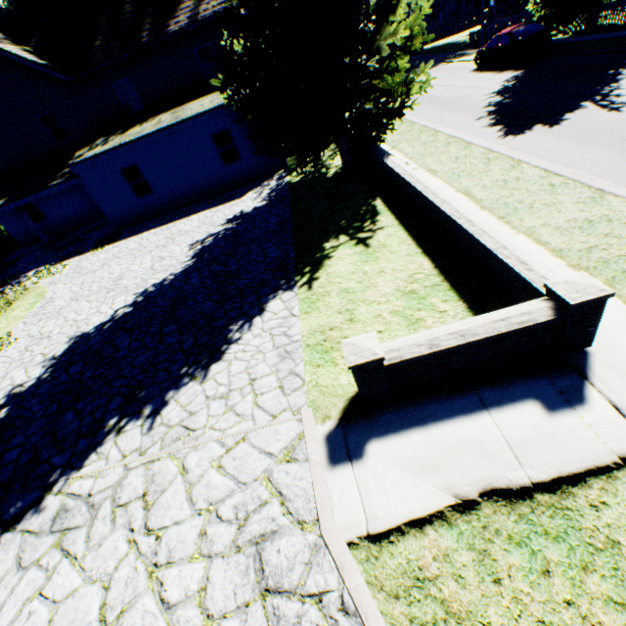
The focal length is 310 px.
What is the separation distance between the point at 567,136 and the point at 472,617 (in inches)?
450

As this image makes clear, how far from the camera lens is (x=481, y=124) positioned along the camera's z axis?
1195 cm

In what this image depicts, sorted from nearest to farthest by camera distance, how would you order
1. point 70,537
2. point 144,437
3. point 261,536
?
1. point 261,536
2. point 70,537
3. point 144,437

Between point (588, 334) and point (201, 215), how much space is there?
46.2 ft

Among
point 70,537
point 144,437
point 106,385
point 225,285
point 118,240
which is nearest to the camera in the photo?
point 70,537

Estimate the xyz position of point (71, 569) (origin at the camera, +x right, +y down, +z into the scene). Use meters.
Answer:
(-2.90, 3.09, 3.76)

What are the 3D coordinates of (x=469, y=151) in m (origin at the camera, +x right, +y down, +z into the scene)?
(4.98, -5.16, 9.98)

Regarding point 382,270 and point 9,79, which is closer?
point 382,270

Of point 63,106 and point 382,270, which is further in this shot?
point 63,106

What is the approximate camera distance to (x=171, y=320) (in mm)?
7738

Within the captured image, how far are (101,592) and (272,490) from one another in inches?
83.0

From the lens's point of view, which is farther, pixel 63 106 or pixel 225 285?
pixel 63 106

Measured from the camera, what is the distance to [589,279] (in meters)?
3.51

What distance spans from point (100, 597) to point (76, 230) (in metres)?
23.4

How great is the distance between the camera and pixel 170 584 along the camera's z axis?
3.32 meters

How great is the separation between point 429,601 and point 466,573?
1.25ft

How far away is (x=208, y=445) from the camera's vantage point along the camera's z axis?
4.59 meters

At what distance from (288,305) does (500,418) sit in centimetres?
433

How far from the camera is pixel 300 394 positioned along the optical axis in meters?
4.79

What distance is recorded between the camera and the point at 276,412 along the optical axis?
15.3 ft

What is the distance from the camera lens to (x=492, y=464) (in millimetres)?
3230

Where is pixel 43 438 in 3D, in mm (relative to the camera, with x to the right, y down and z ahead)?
(-5014, 2339, 5824)

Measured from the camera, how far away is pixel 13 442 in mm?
6008
